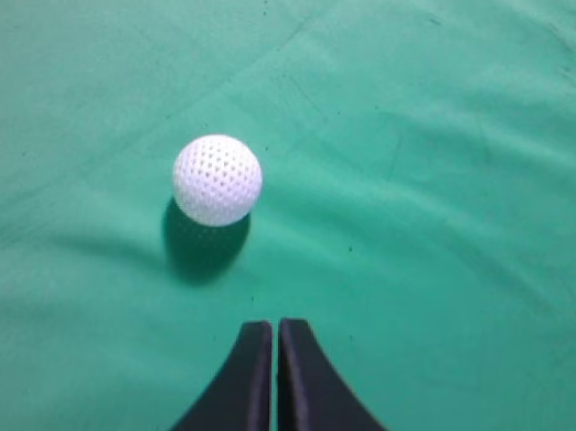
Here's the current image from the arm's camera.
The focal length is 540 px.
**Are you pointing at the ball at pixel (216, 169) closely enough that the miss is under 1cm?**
Nope.

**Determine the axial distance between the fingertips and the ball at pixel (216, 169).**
11.3cm.

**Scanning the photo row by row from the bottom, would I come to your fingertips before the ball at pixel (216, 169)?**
Yep.

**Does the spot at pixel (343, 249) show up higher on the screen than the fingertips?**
Yep.

